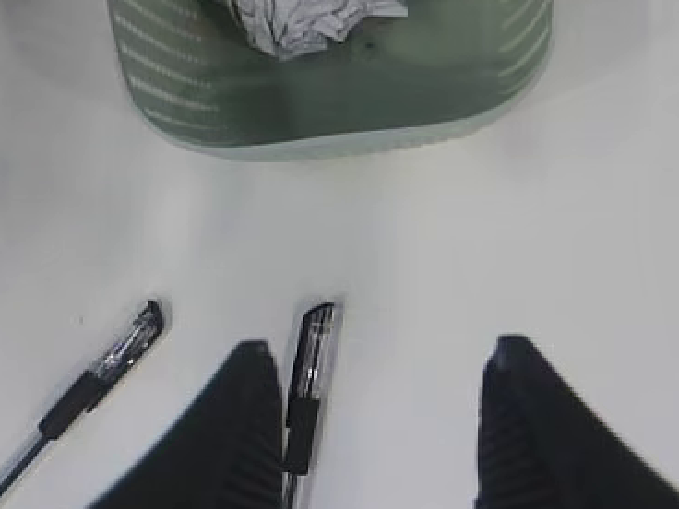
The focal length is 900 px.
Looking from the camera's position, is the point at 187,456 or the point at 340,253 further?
the point at 340,253

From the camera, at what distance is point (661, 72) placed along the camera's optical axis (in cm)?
37.0

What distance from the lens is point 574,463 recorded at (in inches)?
3.40

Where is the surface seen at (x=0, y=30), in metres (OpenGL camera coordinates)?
(-0.151, 0.100, -0.407)

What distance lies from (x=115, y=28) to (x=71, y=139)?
0.11 m

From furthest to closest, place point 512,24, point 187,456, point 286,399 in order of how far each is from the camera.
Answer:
point 286,399
point 512,24
point 187,456

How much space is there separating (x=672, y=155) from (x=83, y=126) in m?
0.25

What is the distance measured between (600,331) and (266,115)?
16.4 centimetres

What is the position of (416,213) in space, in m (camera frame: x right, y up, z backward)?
(0.032, 0.017, -0.379)

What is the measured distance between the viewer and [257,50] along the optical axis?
1.242 ft

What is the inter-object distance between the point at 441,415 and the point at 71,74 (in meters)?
0.22

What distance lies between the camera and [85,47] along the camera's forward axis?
401mm

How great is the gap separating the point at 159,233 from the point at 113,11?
116 mm

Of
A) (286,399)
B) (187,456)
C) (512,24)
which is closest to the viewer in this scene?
(187,456)

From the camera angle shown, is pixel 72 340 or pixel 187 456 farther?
pixel 72 340

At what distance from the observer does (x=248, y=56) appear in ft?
1.25

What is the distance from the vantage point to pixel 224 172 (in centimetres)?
39.0

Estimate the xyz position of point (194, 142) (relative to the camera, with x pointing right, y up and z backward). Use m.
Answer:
(-0.049, 0.037, -0.304)

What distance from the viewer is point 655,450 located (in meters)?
0.36

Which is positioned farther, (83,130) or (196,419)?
(83,130)

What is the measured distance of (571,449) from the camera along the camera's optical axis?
8.9 centimetres

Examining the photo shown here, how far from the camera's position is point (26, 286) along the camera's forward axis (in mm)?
399

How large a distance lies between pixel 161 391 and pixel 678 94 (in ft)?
0.82
